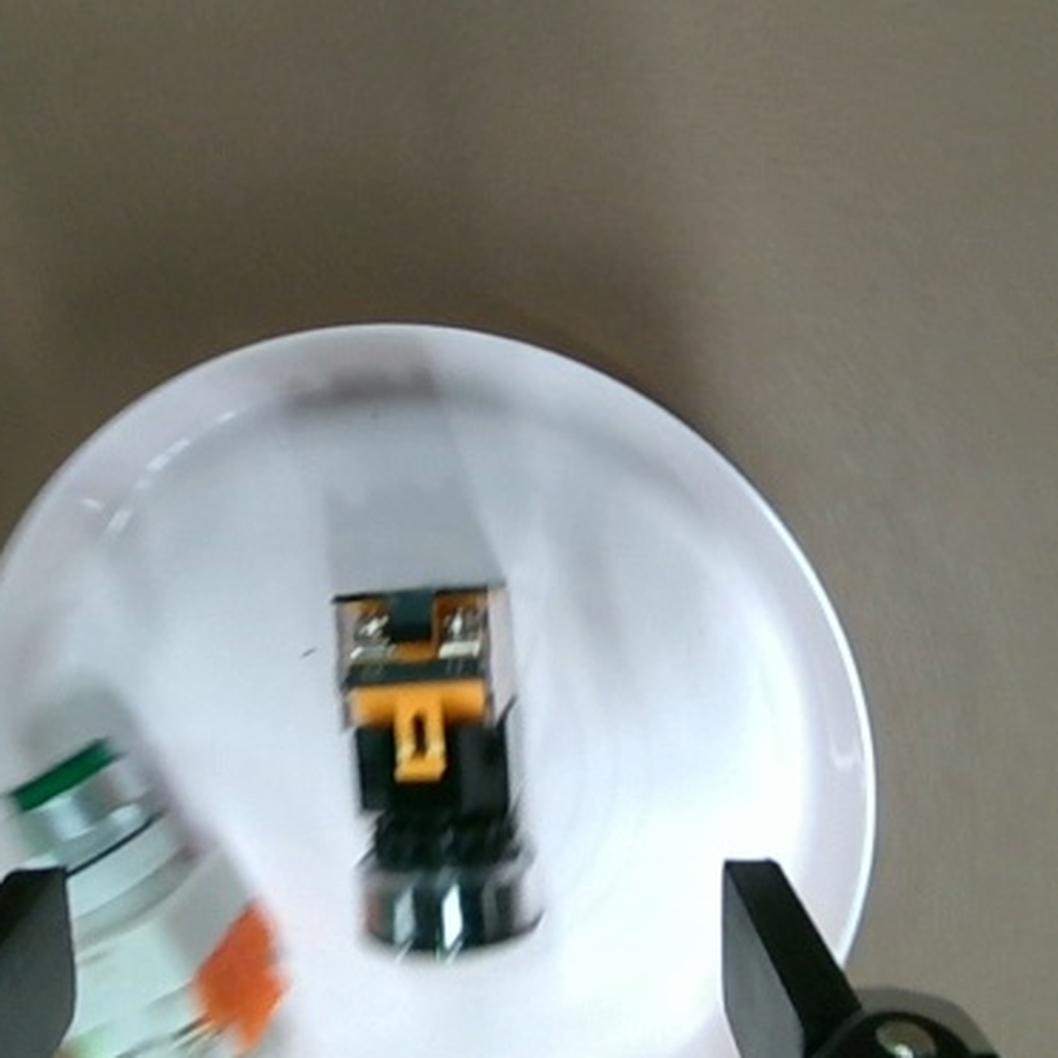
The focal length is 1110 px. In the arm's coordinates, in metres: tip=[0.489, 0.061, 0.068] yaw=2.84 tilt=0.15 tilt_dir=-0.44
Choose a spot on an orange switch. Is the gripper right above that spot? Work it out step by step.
Orange switch: pixel (426, 745)
Going straight down, the gripper lands at: (437, 791)
Offset right in the image: about -0.002 m
Offset up in the image: about 0.009 m
Image right, in the arm's axes = (cos(yaw), sin(yaw)) = (cos(2.84), sin(2.84)) = (-0.955, 0.297)
Image up, in the arm's axes = (-sin(yaw), cos(yaw)) = (-0.297, -0.955)
Move = offset right * image right + offset up * image up = -0.002 * (-0.955, 0.297) + 0.009 * (-0.297, -0.955) = (-0.001, -0.009) m
Target = tip + move = (0.489, 0.061) + (-0.001, -0.009) = (0.488, 0.052) m
Length of the move = sqrt((-0.001)^2 + (-0.009)^2) = 0.009 m
Lined up (within 0.02 m)? 0.009 < 0.02, so yes
